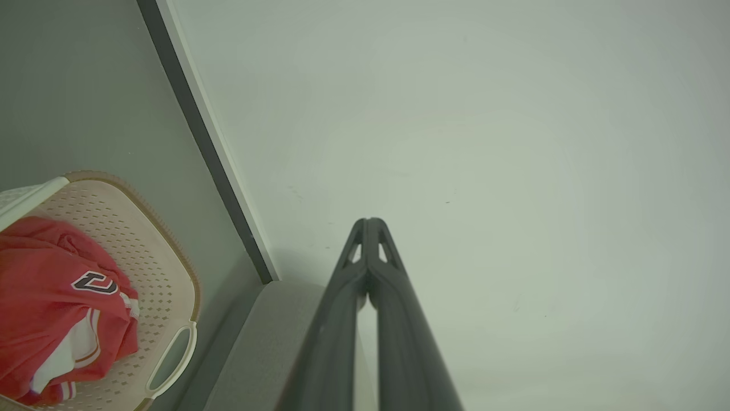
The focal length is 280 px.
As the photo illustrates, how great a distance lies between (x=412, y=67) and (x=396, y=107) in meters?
0.09

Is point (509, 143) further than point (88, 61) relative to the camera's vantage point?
Yes

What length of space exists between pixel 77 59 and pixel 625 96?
36.98 inches

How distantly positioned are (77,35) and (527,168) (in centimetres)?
84.9

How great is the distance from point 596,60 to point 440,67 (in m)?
0.28

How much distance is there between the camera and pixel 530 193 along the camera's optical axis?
2.122 ft

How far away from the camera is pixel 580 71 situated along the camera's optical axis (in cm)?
49.8

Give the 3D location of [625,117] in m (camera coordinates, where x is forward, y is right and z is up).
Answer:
(0.521, 0.511, 0.203)

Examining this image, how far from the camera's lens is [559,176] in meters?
0.61

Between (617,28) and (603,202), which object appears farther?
(603,202)

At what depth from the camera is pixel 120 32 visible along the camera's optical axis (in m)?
0.45

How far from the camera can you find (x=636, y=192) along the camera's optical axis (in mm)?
595

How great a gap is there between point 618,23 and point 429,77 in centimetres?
33.4

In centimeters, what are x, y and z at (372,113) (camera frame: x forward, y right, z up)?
(63.6, 1.5, 24.5)

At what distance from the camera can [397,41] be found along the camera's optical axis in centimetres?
55.0

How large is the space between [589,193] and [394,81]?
0.51 metres

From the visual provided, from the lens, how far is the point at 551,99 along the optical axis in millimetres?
535

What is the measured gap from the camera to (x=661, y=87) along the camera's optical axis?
18.89 inches

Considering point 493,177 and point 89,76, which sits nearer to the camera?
point 89,76

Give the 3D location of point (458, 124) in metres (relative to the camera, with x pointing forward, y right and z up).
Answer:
(0.603, 0.203, 0.209)

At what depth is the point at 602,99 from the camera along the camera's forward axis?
51.4 cm
